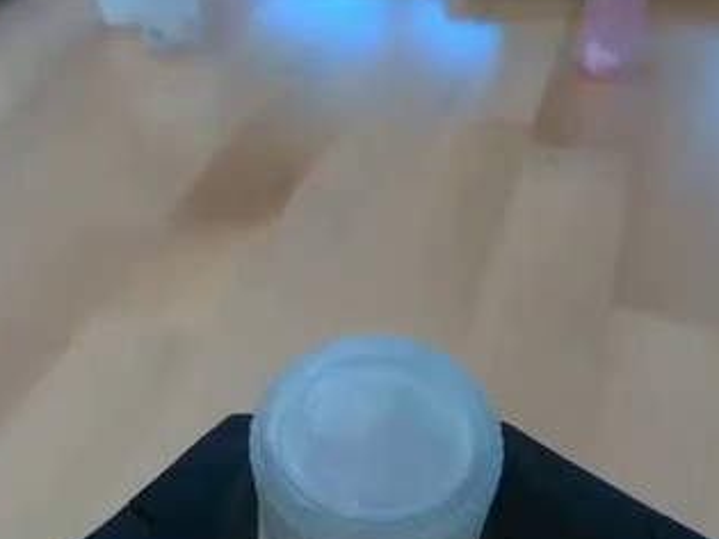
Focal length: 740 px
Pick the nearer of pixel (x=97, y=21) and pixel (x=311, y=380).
pixel (x=311, y=380)

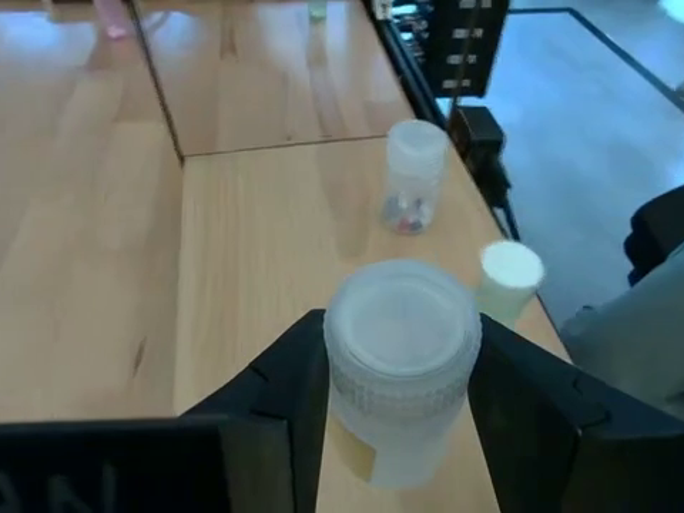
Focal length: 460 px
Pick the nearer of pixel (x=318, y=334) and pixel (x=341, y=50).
pixel (x=318, y=334)

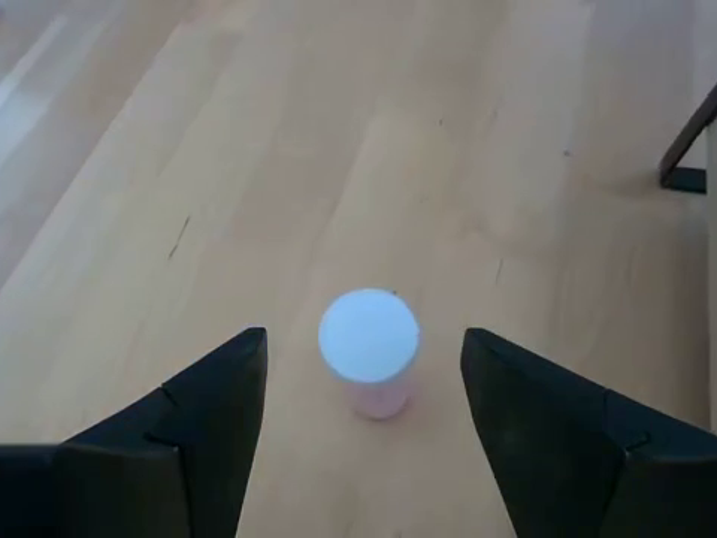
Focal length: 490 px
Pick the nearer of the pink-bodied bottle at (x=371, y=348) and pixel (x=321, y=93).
the pink-bodied bottle at (x=371, y=348)

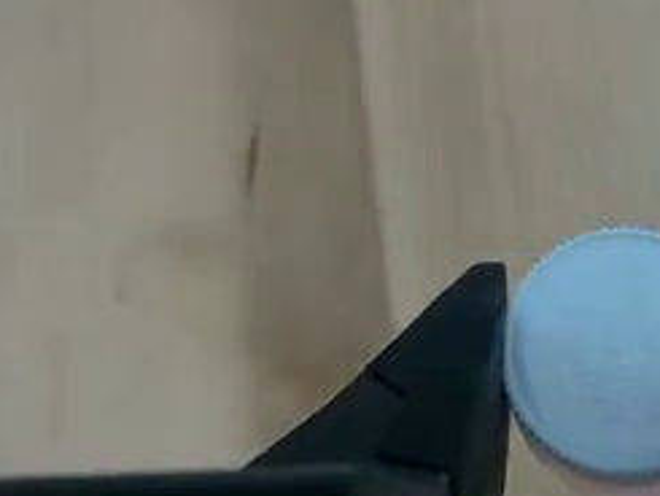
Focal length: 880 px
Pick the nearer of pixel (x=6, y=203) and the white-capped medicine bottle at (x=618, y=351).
the white-capped medicine bottle at (x=618, y=351)

